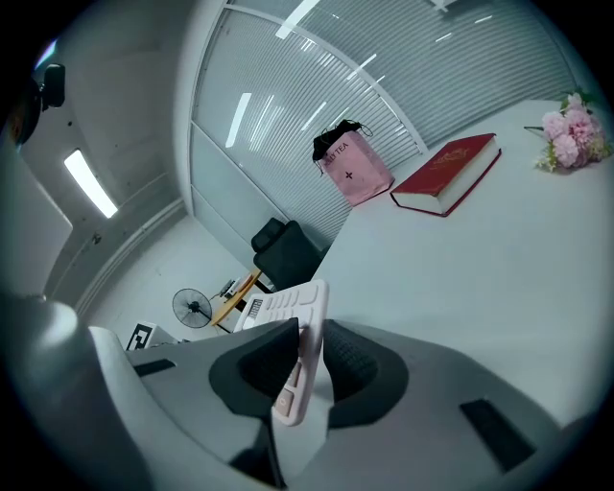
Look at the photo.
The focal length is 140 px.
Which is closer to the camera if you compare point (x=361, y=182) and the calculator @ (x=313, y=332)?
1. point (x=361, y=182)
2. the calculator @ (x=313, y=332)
2

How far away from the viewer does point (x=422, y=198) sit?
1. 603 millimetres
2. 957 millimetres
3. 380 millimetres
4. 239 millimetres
4

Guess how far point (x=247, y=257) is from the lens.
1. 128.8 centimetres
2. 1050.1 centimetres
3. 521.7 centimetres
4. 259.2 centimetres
4

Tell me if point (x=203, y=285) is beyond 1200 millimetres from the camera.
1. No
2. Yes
2

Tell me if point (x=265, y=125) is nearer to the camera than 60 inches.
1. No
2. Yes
2

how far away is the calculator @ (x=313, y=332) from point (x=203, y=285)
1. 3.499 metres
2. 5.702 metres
1

